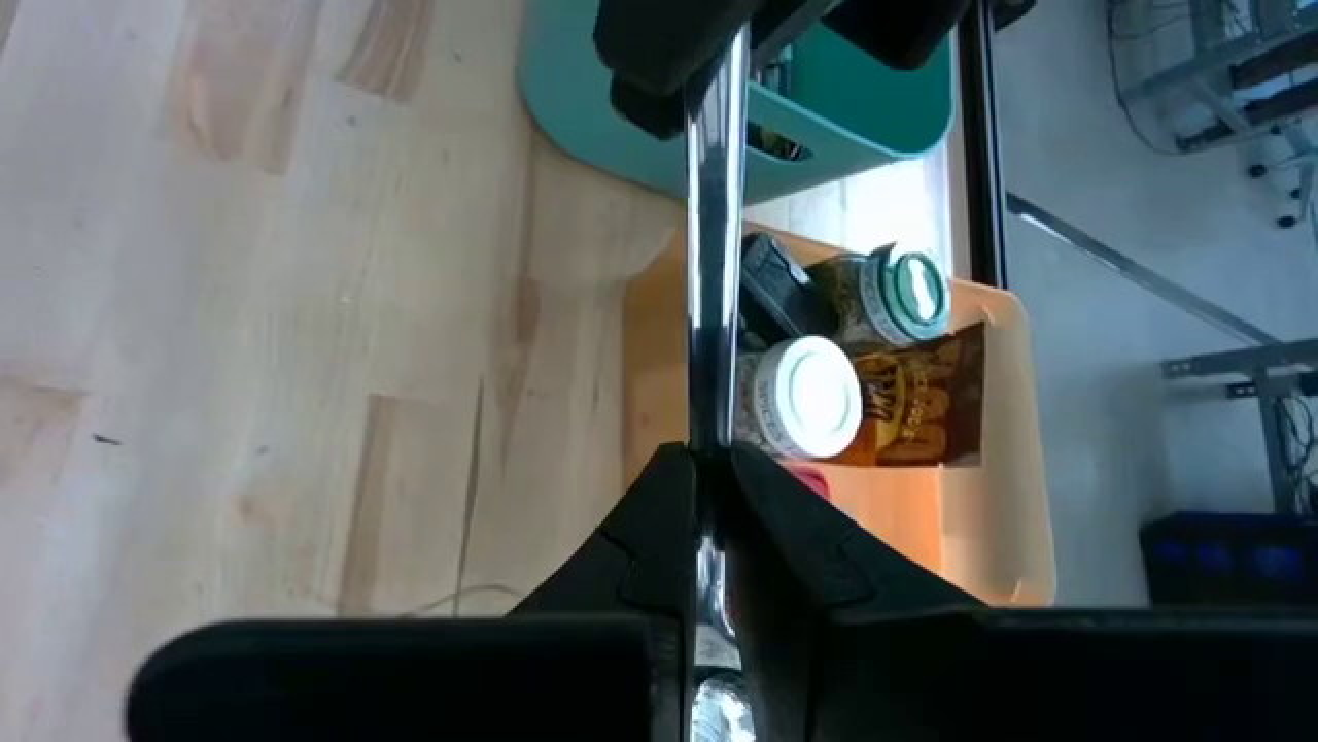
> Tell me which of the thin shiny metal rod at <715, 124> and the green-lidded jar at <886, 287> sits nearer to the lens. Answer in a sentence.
The thin shiny metal rod sits closer.
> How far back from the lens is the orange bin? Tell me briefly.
Depth: 43.4 centimetres.
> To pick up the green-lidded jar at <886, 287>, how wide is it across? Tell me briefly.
Something like 4.9 centimetres.
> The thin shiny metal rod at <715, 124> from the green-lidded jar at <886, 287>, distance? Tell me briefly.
About 20.6 centimetres, straight-line.
